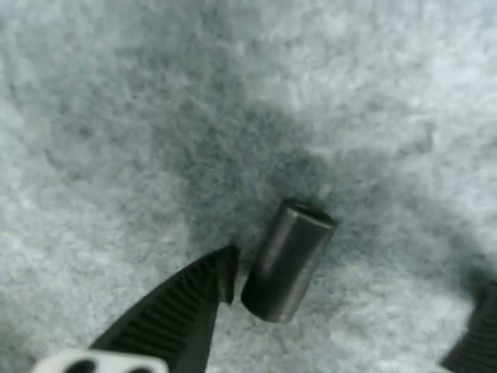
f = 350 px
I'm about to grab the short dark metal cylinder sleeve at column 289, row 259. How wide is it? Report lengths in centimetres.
Roughly 1.8 cm.

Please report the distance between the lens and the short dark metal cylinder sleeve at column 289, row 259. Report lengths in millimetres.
Roughly 103 mm.

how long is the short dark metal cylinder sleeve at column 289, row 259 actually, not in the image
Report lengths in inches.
Roughly 1.5 in.

